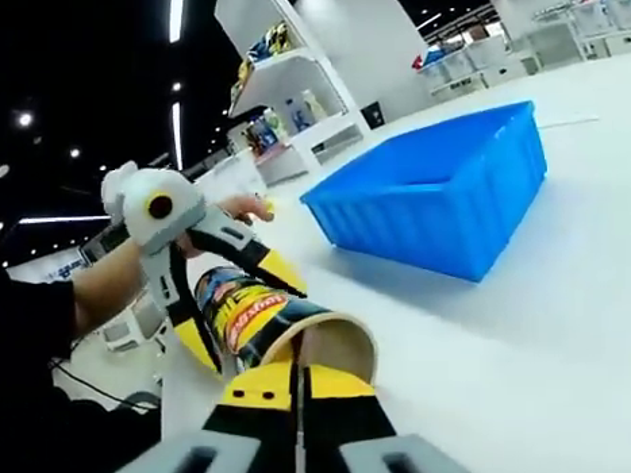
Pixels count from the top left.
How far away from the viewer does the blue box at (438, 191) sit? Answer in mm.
147 millimetres.
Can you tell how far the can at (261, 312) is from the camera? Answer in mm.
135 millimetres.
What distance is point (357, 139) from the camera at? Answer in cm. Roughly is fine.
134 centimetres.
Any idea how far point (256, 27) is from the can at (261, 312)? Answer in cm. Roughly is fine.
172 centimetres.
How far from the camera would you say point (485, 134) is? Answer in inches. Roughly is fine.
10 inches.
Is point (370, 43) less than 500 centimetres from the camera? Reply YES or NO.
YES.
